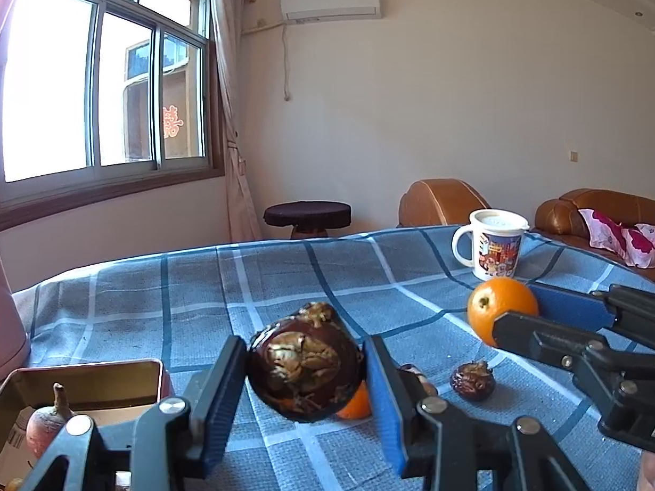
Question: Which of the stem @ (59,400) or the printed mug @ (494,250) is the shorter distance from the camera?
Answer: stem

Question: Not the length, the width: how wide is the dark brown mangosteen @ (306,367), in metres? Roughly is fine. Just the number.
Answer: 0.04

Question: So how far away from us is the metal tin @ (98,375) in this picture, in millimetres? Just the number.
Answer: 208

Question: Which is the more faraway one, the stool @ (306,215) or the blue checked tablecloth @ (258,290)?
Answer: stool

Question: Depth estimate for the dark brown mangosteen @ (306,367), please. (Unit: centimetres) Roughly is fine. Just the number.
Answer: 10

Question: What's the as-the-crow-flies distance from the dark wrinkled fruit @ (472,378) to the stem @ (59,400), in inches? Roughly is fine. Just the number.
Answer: 12

